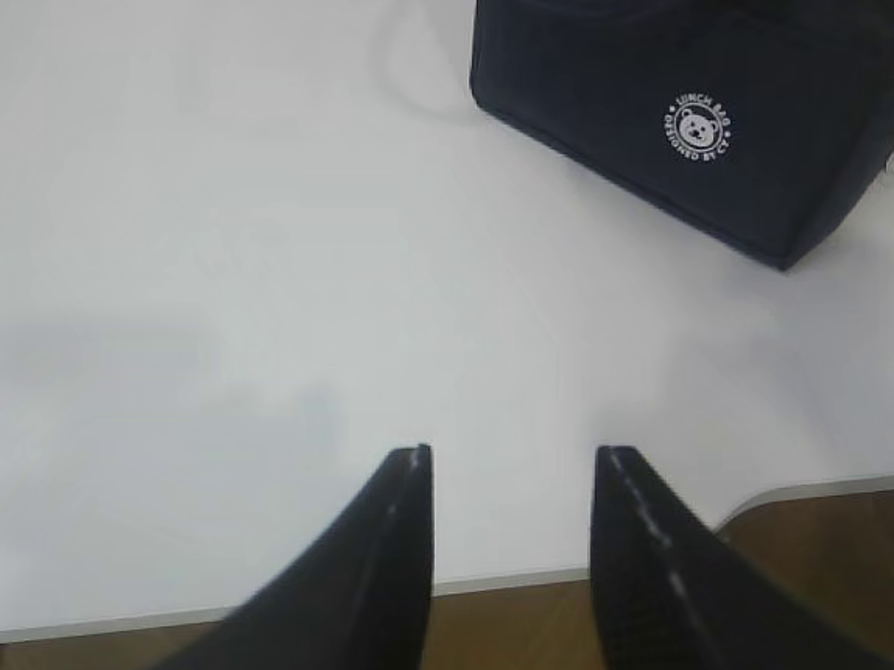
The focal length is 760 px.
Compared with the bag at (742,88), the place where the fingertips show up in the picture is lower.
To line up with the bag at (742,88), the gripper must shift right.
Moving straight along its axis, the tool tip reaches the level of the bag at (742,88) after 21.6 cm.
